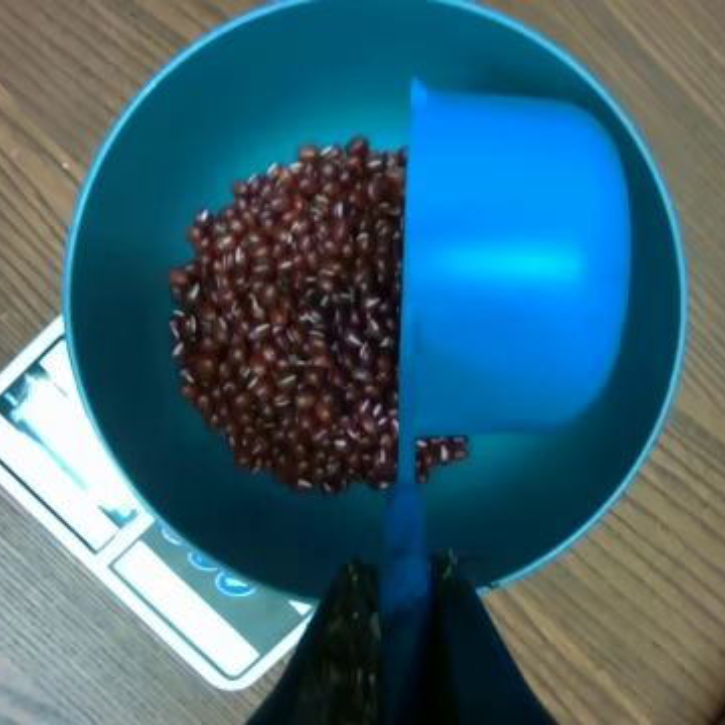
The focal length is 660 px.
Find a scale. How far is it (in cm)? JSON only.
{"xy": [232, 625], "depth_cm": 25.3}
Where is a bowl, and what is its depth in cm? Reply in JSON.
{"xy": [295, 77], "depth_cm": 19.7}
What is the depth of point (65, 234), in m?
0.261
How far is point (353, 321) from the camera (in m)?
0.214
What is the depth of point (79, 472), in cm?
24.6
